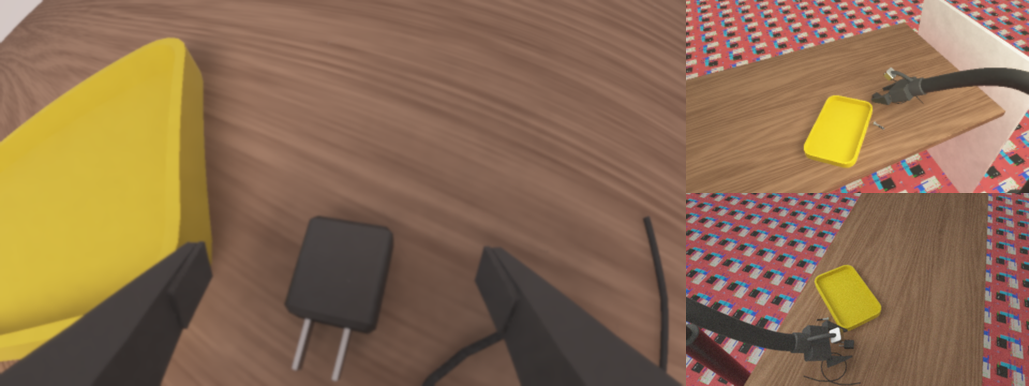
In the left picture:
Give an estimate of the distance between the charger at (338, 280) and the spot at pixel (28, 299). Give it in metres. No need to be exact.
0.18 m.
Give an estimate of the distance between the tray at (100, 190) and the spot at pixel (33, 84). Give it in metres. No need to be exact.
0.29 m.
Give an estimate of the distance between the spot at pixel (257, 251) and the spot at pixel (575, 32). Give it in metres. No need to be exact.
0.23 m.
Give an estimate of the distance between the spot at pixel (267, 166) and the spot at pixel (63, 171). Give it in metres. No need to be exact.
0.15 m.
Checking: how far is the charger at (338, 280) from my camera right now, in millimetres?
99 mm.
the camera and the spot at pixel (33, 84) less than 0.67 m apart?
Yep.
